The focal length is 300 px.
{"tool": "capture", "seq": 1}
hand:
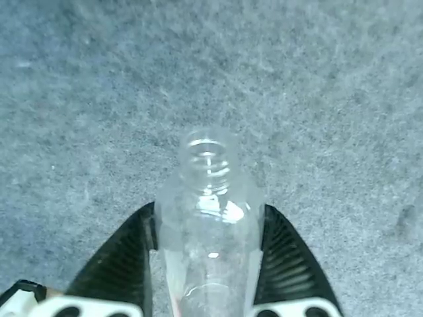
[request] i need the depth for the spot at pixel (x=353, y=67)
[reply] 16.8 centimetres
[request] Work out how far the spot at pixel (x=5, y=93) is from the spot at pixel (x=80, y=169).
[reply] 5.4 centimetres
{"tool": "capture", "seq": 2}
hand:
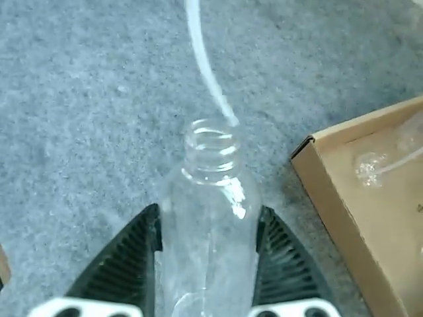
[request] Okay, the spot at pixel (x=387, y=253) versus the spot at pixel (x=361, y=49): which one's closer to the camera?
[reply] the spot at pixel (x=387, y=253)
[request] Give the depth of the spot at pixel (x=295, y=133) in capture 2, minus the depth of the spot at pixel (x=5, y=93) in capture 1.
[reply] 10.8 centimetres
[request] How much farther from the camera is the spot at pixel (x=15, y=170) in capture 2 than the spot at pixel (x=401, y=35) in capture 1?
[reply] 4.5 centimetres
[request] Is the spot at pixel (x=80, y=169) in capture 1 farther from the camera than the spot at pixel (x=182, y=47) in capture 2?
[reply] no
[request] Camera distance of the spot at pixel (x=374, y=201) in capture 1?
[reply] 19.5 centimetres
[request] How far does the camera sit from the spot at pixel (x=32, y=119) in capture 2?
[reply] 22.8 centimetres
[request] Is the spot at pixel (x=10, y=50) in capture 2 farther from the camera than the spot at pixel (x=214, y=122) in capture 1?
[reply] yes
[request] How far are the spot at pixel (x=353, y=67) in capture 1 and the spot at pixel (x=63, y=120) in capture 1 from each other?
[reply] 16.3 centimetres
